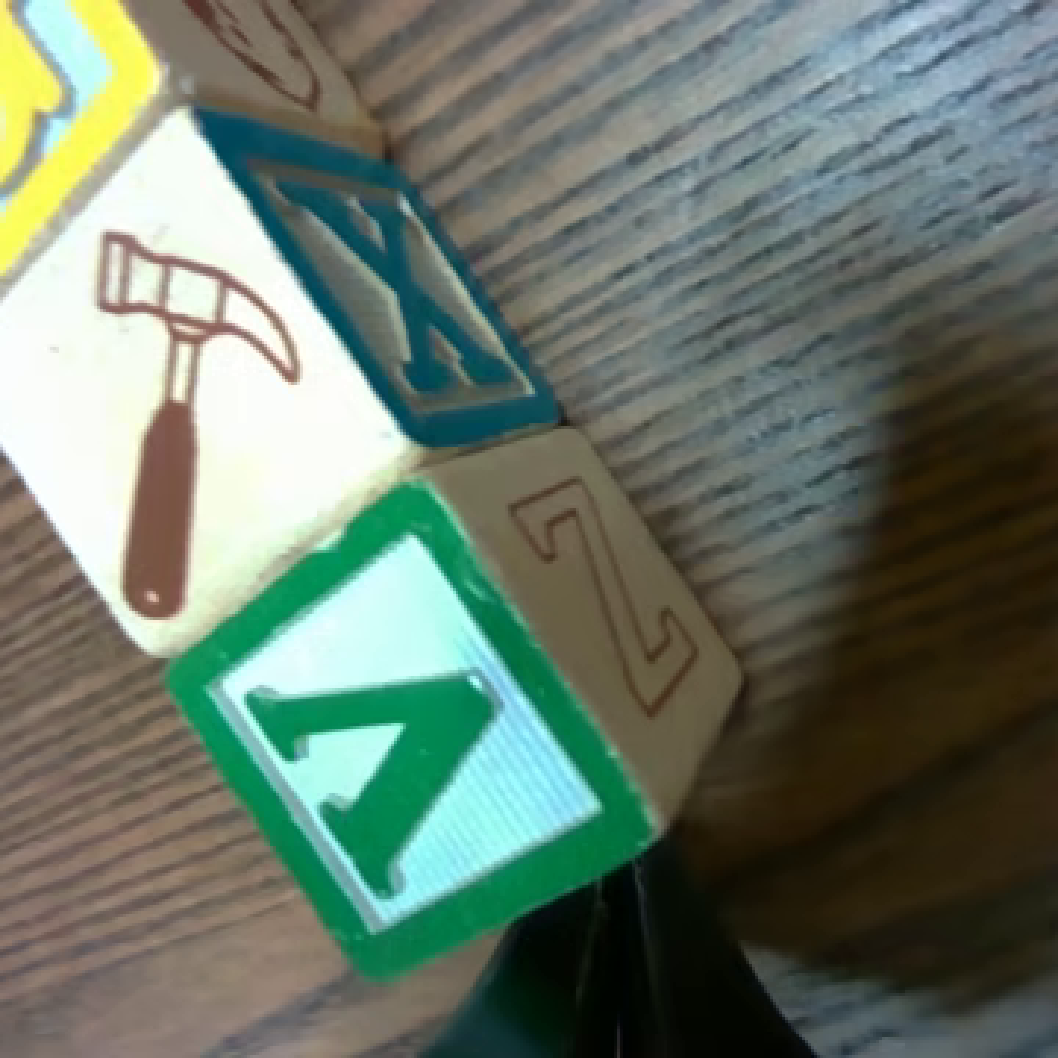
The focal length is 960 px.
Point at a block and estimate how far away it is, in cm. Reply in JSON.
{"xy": [456, 700], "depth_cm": 6.6}
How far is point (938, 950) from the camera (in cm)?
9.1
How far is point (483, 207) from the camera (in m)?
0.090
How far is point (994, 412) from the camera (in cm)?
8.1
